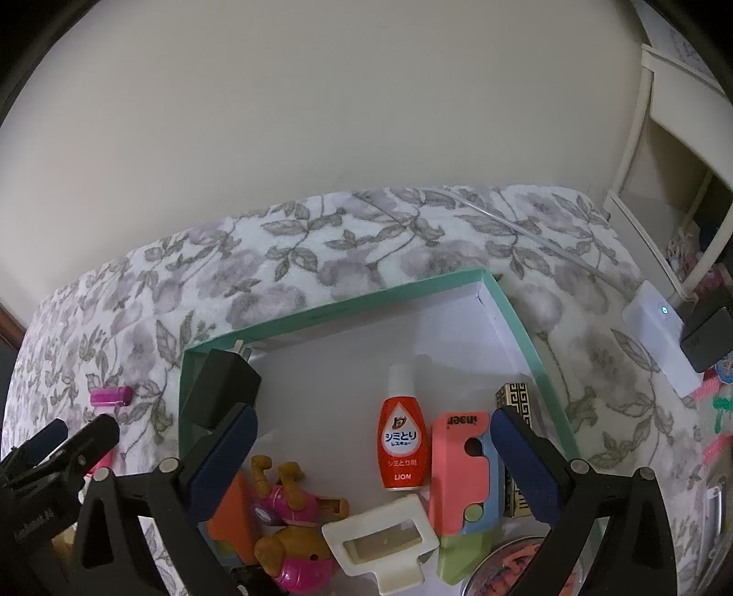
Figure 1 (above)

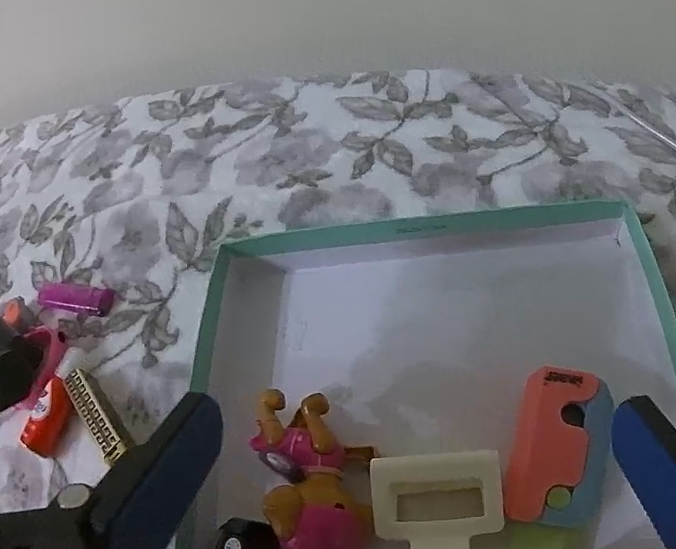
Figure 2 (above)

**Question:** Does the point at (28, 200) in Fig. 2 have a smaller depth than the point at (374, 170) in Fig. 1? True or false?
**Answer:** False

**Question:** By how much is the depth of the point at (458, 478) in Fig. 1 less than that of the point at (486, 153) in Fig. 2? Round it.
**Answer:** 0.17 m

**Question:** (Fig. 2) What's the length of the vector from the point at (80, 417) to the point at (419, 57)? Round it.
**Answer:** 0.38 m

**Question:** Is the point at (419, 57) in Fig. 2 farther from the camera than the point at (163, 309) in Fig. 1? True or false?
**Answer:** True

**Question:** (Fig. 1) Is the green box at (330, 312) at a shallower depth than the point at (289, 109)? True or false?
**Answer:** True

